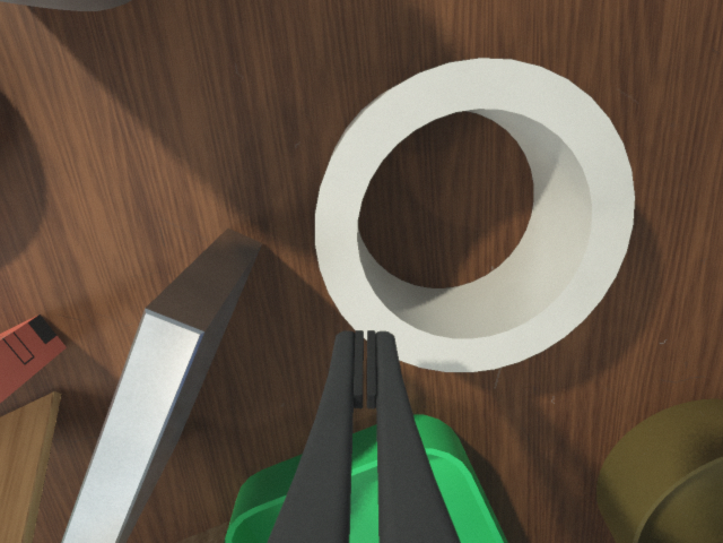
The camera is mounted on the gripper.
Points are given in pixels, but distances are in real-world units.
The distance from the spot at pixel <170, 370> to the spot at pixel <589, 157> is 136 millimetres.
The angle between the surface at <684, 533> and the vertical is 90°.
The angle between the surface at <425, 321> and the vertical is 0°.
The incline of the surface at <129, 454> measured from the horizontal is 0°.
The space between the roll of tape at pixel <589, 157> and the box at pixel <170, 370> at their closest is 28 millimetres.
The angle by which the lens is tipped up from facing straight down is 20°.
